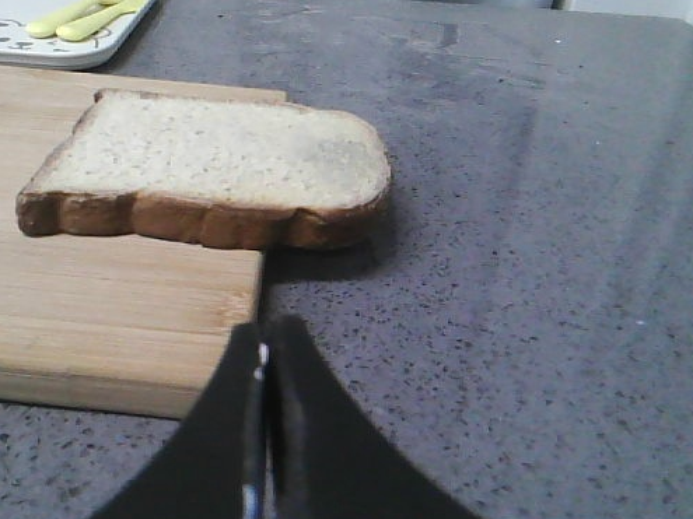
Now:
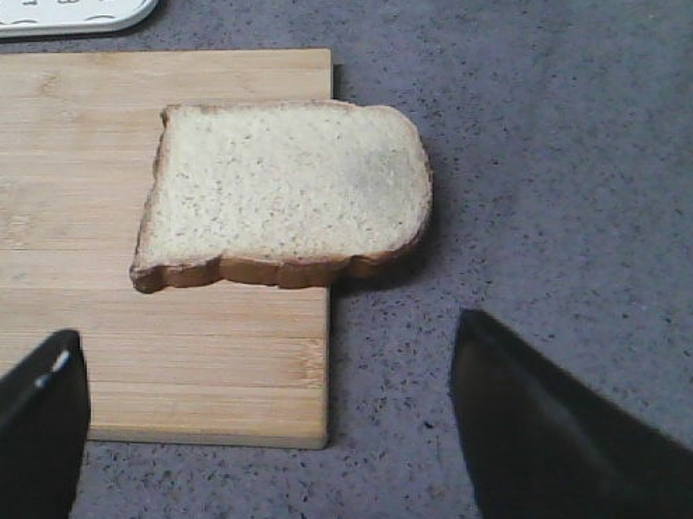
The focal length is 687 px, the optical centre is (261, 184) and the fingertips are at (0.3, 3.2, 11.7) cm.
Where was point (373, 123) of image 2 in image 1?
[328, 122]
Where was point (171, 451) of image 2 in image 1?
[17, 412]
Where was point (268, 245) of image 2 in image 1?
[196, 190]
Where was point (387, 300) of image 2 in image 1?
[332, 289]
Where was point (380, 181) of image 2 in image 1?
[333, 159]
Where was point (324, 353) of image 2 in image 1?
[249, 307]
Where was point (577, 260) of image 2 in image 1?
[556, 277]
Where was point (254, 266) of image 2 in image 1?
[175, 208]
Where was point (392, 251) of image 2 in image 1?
[344, 209]
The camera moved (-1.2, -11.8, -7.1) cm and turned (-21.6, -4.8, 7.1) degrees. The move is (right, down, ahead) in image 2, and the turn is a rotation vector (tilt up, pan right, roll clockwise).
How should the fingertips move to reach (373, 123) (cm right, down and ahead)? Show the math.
Match in image 1: (328, 122)
Lens distortion: small
With the camera's turn undone = (328, 122) rotated by (21.6, 4.8, -7.1) degrees = (372, -178)
Shift in y = -178 - 123 = -301 px
Pixels from centre = -178 - 184 = -362 px
Depth = (focal length × move down - pixels from centre × move ahead) / shift = (687 × (-11.8) - (-362) × (-7.1)) / (-301) = (-8106.6 - 2570.2) / (-301) = -10676.8 / (-301) = 35.5 cm
Right of the camera = (x - centre x) × depth / focal length = (373 - 261) × 35.5 / 687 = 5.8 cm
Down from the camera = (y - centre y) × depth / focal length = (123 - 184) × 35.5 / 687 = -3.2 cm
Offset = (right, down, depth) - fingertips = (5.8, -3.2, 35.5) - (0.3, 3.2, 11.7) = (5.5, -6.4, 23.8) cm
Between the fingers? no
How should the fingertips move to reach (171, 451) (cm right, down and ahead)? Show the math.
Match in image 1: (17, 412)
Lens distortion: small
With the camera's turn undone = (17, 412) rotated by (21.6, 4.8, -7.1) degrees = (104, 166)
Shift in y = 166 - 451 = -285 px
Pixels from centre = 166 - 184 = -18 px
Depth = (focal length × move down - pixels from centre × move ahead) / shift = (687 × (-11.8) - (-18) × (-7.1)) / (-285) = (-8106.6 - 127.8) / (-285) = -8234.4 / (-285) = 28.9 cm
Right of the camera = (x - centre x) × depth / focal length = (171 - 261) × 28.9 / 687 = -3.8 cm
Down from the camera = (y - centre y) × depth / focal length = (451 - 184) × 28.9 / 687 = 11.2 cm
Offset = (right, down, depth) - fingertips = (-3.8, 11.2, 28.9) - (0.3, 3.2, 11.7) = (-4.1, 8.0, 17.2) cm
Between the fingers? no
